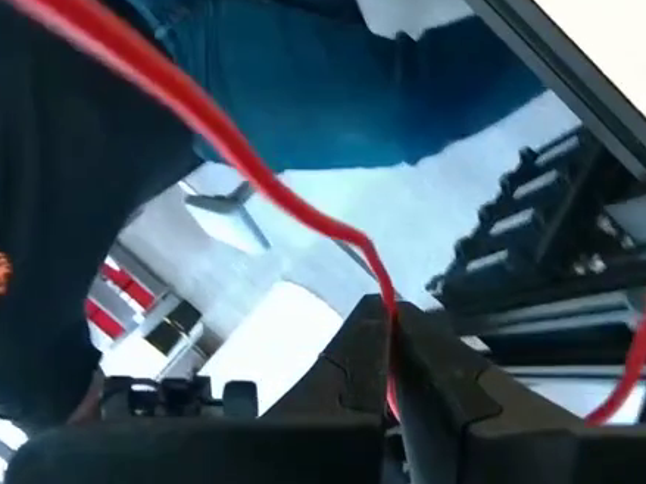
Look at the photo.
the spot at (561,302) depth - 299 millimetres
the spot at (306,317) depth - 1820 millimetres
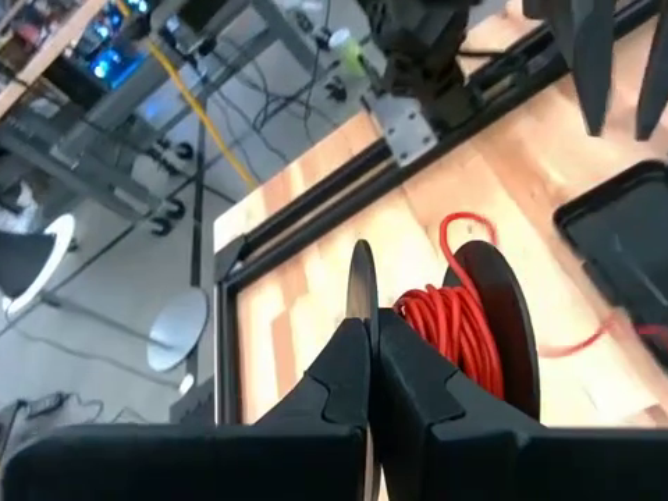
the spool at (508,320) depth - 109 millimetres
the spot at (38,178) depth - 3038 millimetres
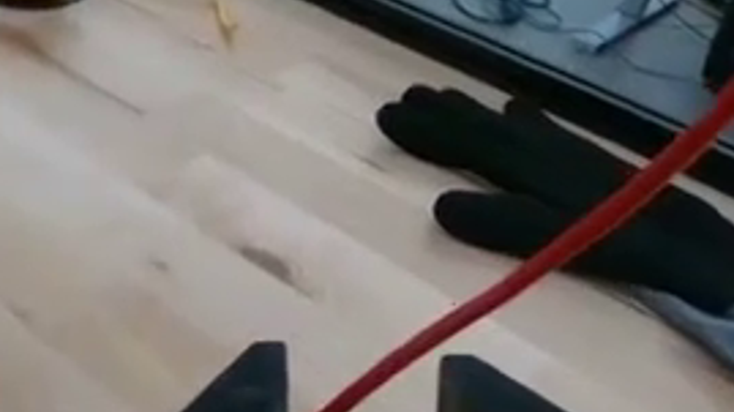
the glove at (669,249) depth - 388 millimetres
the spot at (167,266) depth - 340 millimetres
